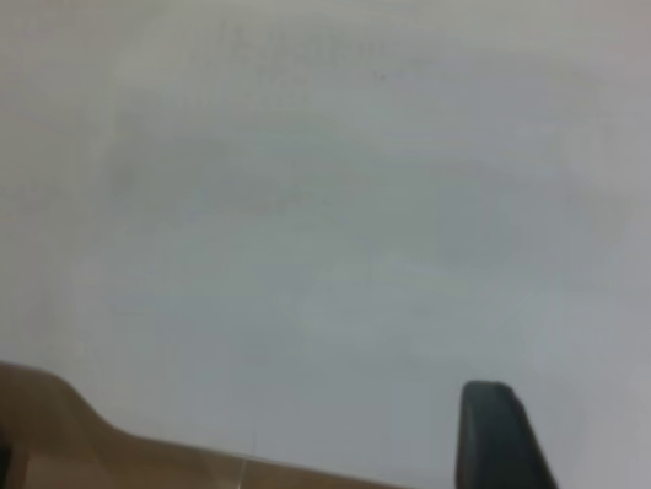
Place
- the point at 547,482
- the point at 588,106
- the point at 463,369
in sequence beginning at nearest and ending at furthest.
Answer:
the point at 547,482 → the point at 463,369 → the point at 588,106

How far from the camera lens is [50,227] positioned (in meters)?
0.44

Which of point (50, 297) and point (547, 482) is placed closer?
point (547, 482)

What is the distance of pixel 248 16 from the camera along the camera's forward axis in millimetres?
494

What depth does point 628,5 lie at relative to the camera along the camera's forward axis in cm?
49.8

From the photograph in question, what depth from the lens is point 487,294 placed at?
431 mm

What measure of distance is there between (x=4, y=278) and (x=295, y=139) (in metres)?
0.19

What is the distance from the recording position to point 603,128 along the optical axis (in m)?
0.47

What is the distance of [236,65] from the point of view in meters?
0.48

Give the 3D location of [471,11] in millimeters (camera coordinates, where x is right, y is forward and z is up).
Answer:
(95, 496, 152)

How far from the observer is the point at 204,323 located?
423 mm

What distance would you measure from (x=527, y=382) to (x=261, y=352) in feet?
0.48

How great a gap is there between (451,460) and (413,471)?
2.1 cm

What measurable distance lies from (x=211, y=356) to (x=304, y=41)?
214 mm

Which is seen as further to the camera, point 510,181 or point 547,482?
point 510,181

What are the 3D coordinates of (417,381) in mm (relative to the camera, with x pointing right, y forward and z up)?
(50, 413, -76)

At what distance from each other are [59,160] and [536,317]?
298 mm

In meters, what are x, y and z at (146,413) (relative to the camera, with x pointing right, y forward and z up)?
(-0.098, 0.406, -0.092)

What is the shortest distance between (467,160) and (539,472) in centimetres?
37.6

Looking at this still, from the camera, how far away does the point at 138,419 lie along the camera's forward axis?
1.328 feet

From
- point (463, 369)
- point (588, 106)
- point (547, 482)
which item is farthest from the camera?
point (588, 106)

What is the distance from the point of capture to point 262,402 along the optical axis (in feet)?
1.34
